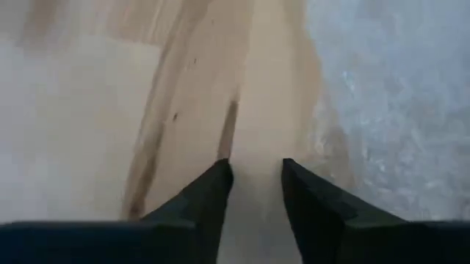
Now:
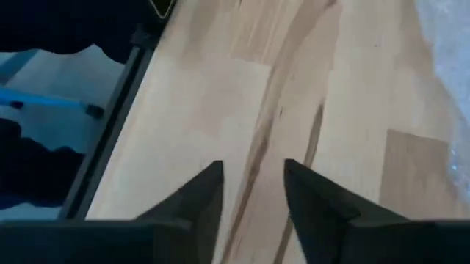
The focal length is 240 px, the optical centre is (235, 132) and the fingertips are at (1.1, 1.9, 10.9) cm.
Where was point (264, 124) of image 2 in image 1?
[152, 134]
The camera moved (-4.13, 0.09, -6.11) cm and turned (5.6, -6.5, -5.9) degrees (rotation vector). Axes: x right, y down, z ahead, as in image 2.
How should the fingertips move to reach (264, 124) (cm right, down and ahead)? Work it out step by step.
Match in image 1: (152, 134)
Lens distortion: small
With the camera's turn undone = (152, 134) rotated by (-5.6, 6.5, 5.9) degrees = (180, 150)
Disparity in x = 180 - 264 = -84 px
Pixels from centre = 180 - 235 = -55 px
Depth = (focal length * move right - pixels from centre * move ahead) / disparity = (240 * (-4.13) - (-55) * (-6.11)) / (-84) = (-991.2 - 336.05) / (-84) = -1327.25 / (-84) = 15.8 cm
Right of the camera = (x - centre x) * depth / focal length = (264 - 235) * 15.8 / 240 = 1.9 cm
Down from the camera = (y - centre y) * depth / focal length = (124 - 132) * 15.8 / 240 = -0.5 cm
Offset = (right, down, depth) - fingertips = (1.9, -0.5, 15.8) - (1.1, 1.9, 10.9) = (0.8, -2.4, 4.9) cm
If I closed now, would that point be between the fingertips? no
